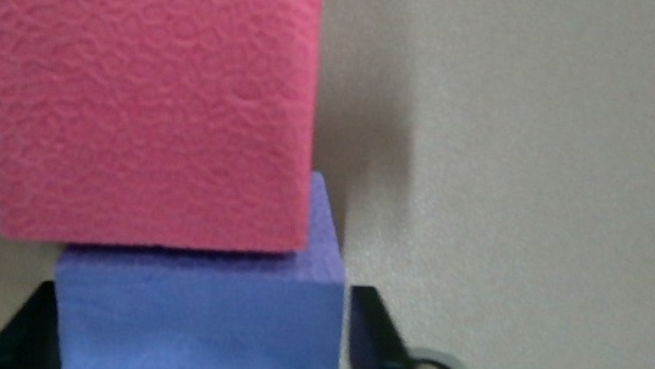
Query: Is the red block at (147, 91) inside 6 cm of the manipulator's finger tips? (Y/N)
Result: N
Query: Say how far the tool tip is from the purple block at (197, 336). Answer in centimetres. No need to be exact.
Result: 5 cm
